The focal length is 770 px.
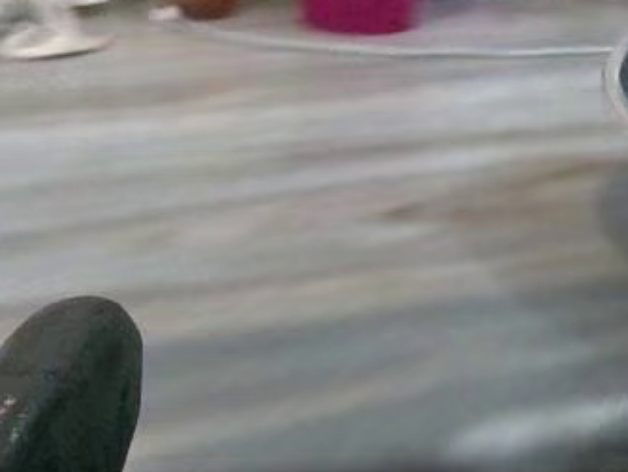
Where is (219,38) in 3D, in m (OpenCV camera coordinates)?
(-0.059, -0.123, 0.489)

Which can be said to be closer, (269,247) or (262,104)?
(269,247)

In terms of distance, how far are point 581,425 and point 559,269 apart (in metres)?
0.070

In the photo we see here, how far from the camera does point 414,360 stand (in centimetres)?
20.7

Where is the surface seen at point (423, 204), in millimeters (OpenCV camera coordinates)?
(41, -12, 288)

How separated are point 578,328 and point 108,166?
7.72 inches

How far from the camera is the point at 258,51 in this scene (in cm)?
46.6

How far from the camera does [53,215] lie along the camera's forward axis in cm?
27.9

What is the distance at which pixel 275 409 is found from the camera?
0.619 feet

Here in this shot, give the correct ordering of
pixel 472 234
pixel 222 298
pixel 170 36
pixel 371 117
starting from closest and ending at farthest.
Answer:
pixel 222 298
pixel 472 234
pixel 371 117
pixel 170 36

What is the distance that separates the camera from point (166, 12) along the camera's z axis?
1.773 ft

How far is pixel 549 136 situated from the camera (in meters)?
0.344

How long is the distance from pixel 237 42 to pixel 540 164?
235 millimetres

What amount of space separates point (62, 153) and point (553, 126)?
220 mm

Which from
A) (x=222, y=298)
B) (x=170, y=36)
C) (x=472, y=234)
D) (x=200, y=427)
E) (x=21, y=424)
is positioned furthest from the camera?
(x=170, y=36)

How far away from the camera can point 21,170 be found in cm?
31.3

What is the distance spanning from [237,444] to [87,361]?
103 mm

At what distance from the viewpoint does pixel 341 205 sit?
0.941 feet

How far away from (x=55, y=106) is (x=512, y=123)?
220 millimetres

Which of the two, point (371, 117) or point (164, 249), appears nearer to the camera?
point (164, 249)

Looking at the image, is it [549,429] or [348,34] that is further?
[348,34]

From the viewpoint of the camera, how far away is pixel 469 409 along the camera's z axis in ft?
0.624

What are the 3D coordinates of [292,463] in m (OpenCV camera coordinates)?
(-0.005, 0.053, 0.174)
